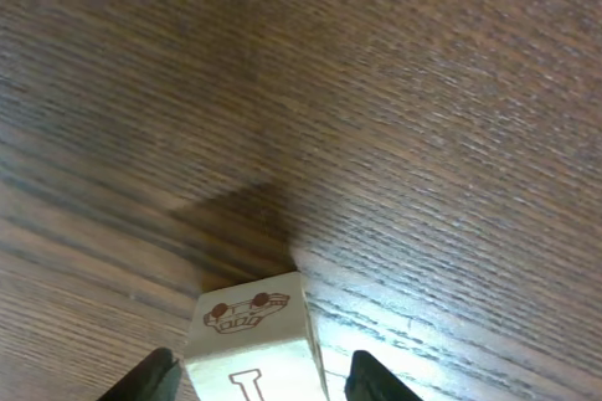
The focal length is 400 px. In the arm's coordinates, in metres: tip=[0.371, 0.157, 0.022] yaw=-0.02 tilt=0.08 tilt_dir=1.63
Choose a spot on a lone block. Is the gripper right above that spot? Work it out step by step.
Lone block: pixel (253, 364)
Going straight down, the gripper lands at: (258, 370)
Offset right in the picture: about -0.001 m
Offset up in the picture: about 0.003 m
Picture right, in the arm's axes = (cos(yaw), sin(yaw)) = (cos(-0.02), sin(-0.02)) = (1.000, -0.020)
Picture up, in the arm's axes = (-sin(yaw), cos(yaw)) = (0.020, 1.000)
Move = offset right * picture right + offset up * picture up = -0.001 * (1.000, -0.020) + 0.003 * (0.020, 1.000) = (-0.001, 0.003) m
Target = tip + move = (0.371, 0.157) + (-0.001, 0.003) = (0.370, 0.160) m
Length of the move = sqrt((-0.001)^2 + 0.003^2) = 0.003 m
Lined up (within 0.02 m)? 0.003 < 0.02, so yes
